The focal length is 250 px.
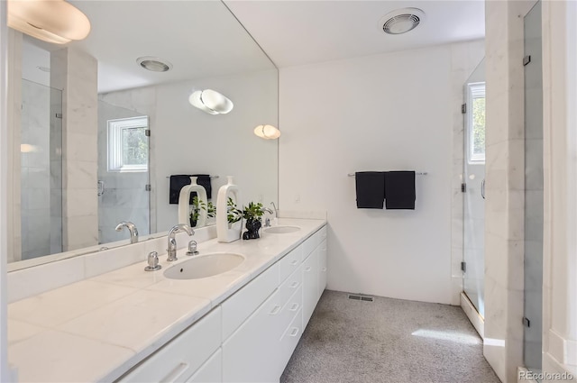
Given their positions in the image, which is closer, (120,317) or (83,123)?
(120,317)

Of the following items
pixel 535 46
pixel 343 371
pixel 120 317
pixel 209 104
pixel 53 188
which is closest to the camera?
pixel 120 317

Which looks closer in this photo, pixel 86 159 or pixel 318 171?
pixel 86 159

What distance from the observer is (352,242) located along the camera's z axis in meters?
2.65

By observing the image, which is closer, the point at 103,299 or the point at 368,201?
the point at 103,299

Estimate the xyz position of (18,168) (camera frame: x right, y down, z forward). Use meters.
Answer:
(-0.95, -0.08, 0.88)

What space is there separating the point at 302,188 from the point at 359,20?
163 cm

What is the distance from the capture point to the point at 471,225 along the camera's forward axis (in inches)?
89.2

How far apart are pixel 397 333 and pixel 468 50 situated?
2.59 metres

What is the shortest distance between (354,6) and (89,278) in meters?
2.35

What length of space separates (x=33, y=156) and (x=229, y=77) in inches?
63.0

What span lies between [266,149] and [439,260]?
2.06m

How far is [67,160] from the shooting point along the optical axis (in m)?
1.01

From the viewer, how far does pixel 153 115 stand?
145 centimetres

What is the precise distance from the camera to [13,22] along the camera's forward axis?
83 cm

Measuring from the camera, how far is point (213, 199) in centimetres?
190

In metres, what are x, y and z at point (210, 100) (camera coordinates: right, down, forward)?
(-0.60, -0.70, 1.92)

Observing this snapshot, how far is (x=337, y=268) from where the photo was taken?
8.87ft

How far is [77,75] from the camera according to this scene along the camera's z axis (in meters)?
1.06

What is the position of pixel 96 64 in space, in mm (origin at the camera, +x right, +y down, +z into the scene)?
(-857, -568, 1121)

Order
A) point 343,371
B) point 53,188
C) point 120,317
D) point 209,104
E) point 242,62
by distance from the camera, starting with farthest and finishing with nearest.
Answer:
point 242,62
point 209,104
point 343,371
point 53,188
point 120,317

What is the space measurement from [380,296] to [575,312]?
1.68 metres

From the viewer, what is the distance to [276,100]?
2881 millimetres
